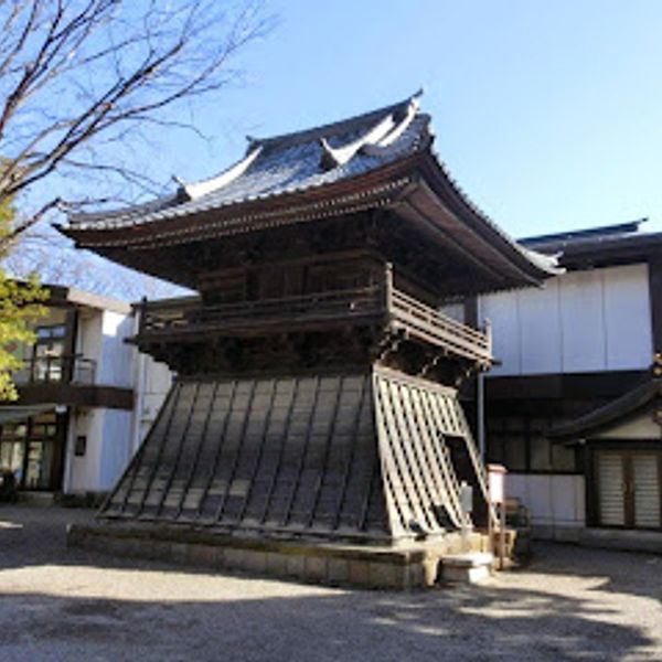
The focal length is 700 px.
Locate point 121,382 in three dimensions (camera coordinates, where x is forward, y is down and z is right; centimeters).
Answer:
(2720, 199, -811)

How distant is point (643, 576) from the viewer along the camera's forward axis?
516 inches

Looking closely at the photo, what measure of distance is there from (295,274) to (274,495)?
438 centimetres

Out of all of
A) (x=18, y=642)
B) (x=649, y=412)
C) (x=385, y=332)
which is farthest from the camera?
(x=649, y=412)

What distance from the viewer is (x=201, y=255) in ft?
50.1

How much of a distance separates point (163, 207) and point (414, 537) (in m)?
8.85

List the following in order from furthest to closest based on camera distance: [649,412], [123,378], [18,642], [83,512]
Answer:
[123,378], [83,512], [649,412], [18,642]

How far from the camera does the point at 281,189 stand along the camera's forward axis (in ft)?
43.7

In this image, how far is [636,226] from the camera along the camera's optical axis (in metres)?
22.4

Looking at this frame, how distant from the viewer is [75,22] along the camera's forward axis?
896cm

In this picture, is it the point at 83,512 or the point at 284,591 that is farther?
the point at 83,512

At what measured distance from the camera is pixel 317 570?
11.1 meters

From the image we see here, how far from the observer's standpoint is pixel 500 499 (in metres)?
13.3

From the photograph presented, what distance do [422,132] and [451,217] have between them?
2174 mm

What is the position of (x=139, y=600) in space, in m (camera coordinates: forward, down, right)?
(9.16, 3.52, -2.50)

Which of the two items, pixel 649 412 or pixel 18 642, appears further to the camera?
pixel 649 412

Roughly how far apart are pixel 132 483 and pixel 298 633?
7729 mm

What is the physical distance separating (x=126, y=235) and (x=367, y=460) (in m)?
6.77

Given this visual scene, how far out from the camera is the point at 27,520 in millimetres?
19203

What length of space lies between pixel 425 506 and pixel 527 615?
361 cm

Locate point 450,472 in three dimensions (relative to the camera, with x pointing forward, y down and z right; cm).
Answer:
(1441, 291, 246)

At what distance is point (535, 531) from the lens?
19.4 meters

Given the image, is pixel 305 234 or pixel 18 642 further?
pixel 305 234
